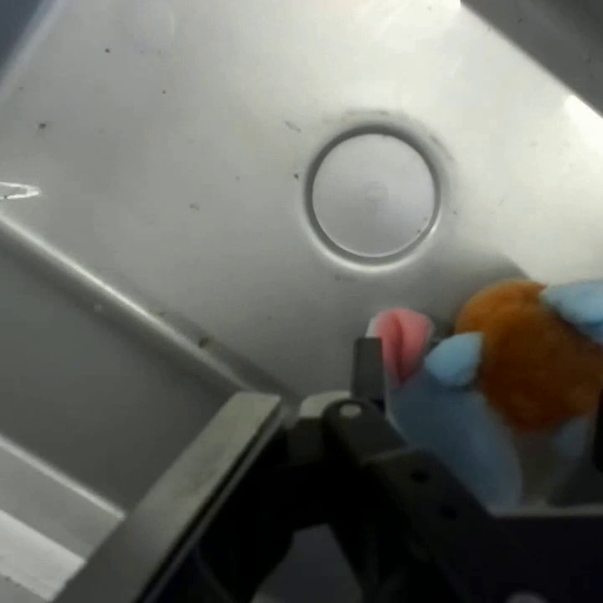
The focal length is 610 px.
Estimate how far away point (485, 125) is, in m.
0.183
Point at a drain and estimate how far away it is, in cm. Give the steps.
Pixel: (372, 185)
Edge pixels: (373, 132), (373, 258)
Span in the image = 258 - 132 = 126 px
Actual span: about 3.8 cm
Distance from the camera = focal length * actual span / span in the image = 610 * 3.8 / 126 = 18.4 cm
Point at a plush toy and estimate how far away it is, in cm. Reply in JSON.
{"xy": [509, 379], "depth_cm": 15.8}
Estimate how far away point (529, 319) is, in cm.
15.7
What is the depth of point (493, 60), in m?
0.179
